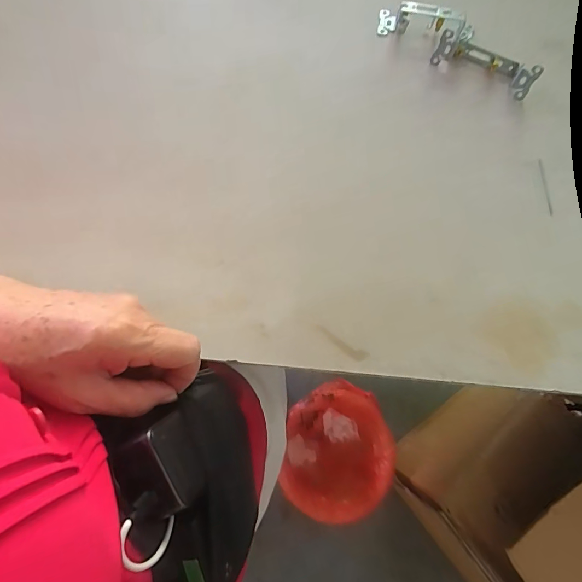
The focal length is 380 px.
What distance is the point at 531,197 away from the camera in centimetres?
36.9

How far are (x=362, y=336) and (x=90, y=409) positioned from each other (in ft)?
0.707

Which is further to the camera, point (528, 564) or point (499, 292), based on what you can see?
point (528, 564)

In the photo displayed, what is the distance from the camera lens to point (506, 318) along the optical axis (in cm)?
34.7

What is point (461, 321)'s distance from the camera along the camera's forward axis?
34.3 cm

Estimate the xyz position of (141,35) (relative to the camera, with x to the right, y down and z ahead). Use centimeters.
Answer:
(-15.9, -27.3, 40.7)

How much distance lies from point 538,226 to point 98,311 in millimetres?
383

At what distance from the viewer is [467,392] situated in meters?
0.958

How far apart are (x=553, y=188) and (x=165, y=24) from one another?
0.432 metres

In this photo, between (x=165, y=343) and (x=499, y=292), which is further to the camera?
(x=499, y=292)

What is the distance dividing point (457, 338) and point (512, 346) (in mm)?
50

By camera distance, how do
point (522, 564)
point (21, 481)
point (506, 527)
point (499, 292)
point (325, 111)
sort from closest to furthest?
point (21, 481)
point (499, 292)
point (325, 111)
point (522, 564)
point (506, 527)

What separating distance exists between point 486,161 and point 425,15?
17.5 centimetres

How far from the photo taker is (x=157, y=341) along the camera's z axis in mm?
238

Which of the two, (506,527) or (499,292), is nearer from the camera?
(499,292)

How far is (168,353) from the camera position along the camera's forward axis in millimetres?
241

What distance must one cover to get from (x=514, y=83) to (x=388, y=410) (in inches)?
33.17

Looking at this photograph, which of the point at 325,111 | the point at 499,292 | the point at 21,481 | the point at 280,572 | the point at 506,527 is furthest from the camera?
the point at 280,572

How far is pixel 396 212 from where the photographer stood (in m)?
0.370

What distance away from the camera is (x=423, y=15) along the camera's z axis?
405 mm

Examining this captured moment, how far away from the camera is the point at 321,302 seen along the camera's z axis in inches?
13.54

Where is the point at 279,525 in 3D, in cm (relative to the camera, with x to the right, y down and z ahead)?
(-3.0, 60.6, 98.3)

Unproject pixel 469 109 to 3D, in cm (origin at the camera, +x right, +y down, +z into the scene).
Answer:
(18.5, -18.9, 39.6)
